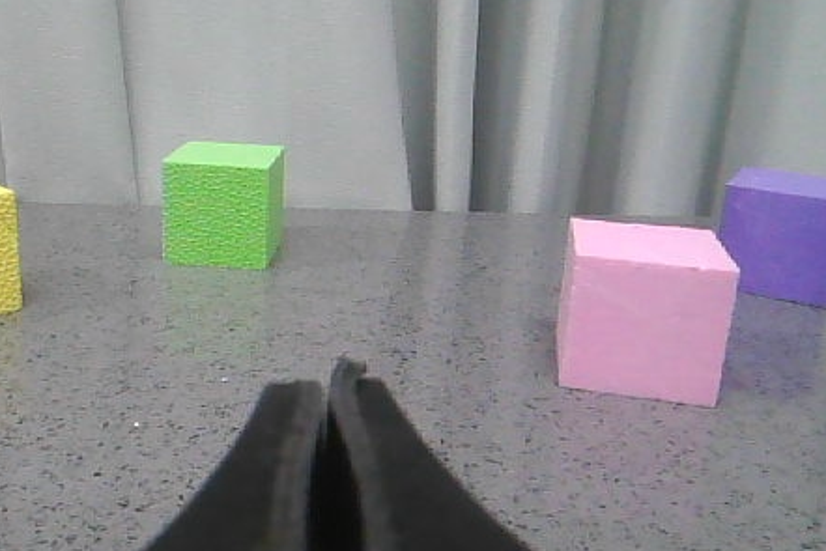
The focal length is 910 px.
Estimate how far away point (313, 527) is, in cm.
9.7
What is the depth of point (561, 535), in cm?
28.9
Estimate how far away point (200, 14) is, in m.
0.622
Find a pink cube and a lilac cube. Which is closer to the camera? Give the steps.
Pink cube: at (647, 297), depth ≈ 37.1 cm
Lilac cube: at (783, 221), depth ≈ 49.8 cm
Compare the depths: 37.1 < 49.8
Answer: pink cube
